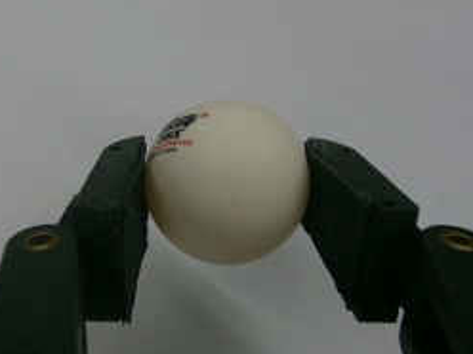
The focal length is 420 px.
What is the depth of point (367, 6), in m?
0.252
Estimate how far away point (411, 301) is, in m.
0.071
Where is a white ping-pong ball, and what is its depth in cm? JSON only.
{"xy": [227, 177], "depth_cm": 8.2}
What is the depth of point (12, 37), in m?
0.189
